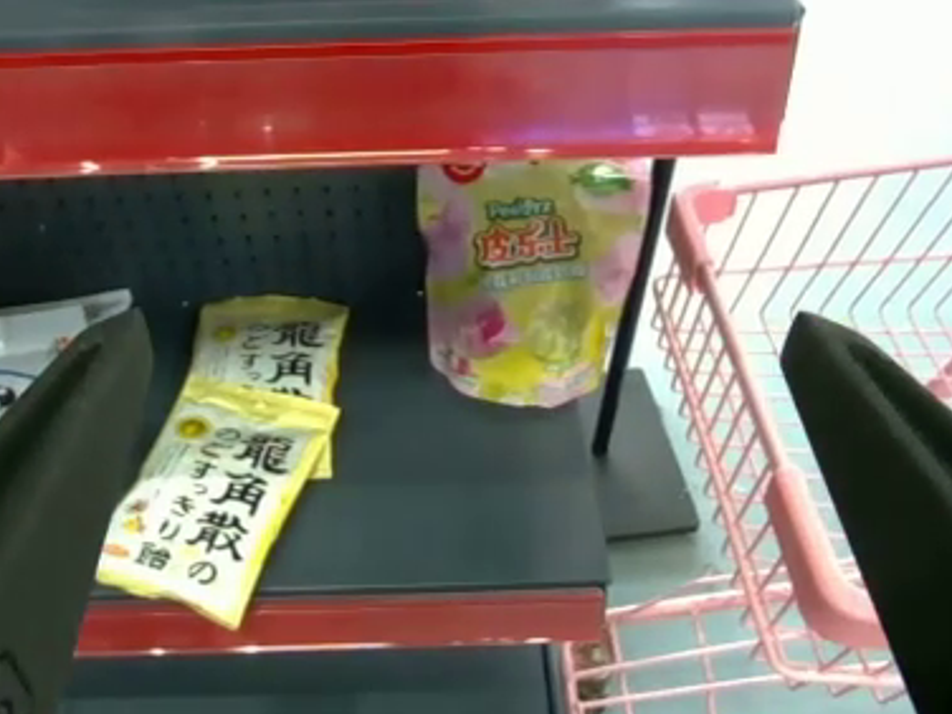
Q: If someone blew on the potato-slice bag near (203, 510) from the side facing the middle of the photo, which way would it drift in the image, left or right?
A: Left
Q: Pushing the potato-slice bag near (203, 510) rightward: does that bring it nearer the image centre?
A: Yes
